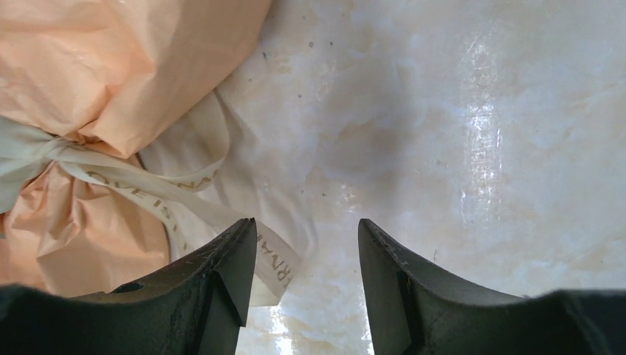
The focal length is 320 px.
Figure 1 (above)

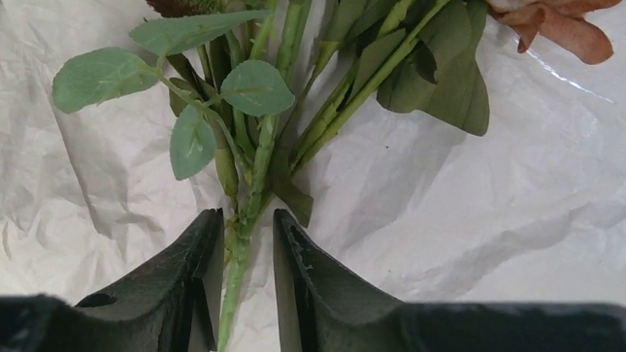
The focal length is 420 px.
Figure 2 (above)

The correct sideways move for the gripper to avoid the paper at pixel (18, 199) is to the right.
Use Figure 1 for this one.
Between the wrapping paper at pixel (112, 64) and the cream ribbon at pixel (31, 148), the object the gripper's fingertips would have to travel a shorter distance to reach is the wrapping paper.
